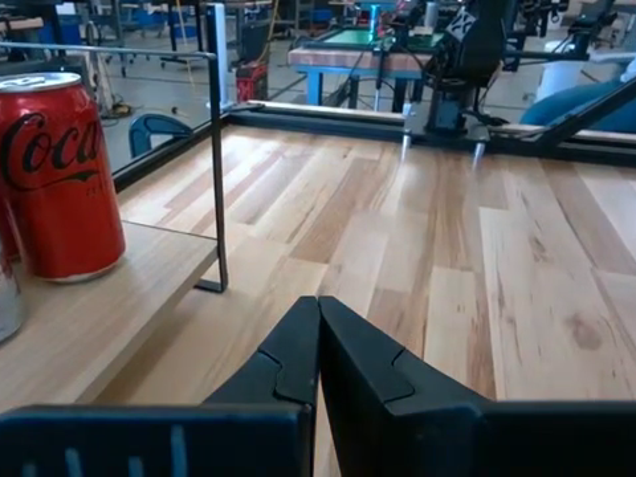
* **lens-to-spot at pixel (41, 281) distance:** 0.27 metres
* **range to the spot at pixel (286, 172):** 0.58 metres
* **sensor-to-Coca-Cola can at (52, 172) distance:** 0.23 metres
